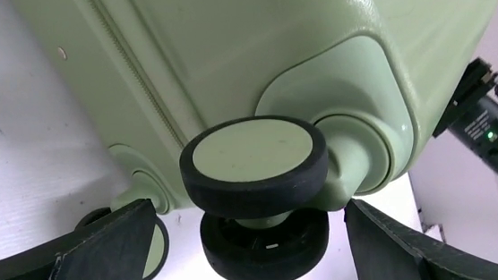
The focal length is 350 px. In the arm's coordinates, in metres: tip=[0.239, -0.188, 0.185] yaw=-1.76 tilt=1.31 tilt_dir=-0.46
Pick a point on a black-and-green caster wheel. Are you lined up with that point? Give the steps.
Black-and-green caster wheel: at (253, 164)
Spot straight below the gripper: (249, 205)
Offset right in the image ≈ -0.019 m
Offset up in the image ≈ 0.009 m
Image right, in the arm's axes = (cos(yaw), sin(yaw)) = (cos(-1.76), sin(-1.76)) = (-0.188, -0.982)
Image up, in the arm's axes = (-sin(yaw), cos(yaw)) = (0.982, -0.188)
Move = offset right * image right + offset up * image up = -0.019 * (-0.188, -0.982) + 0.009 * (0.982, -0.188) = (0.012, 0.017) m
Target = tip + move = (0.239, -0.188) + (0.012, 0.017) = (0.251, -0.171) m
Distance to move = sqrt(0.012^2 + 0.017^2) = 0.021 m
Lined up (within 0.02 m)? 0.021 >= 0.02, so no
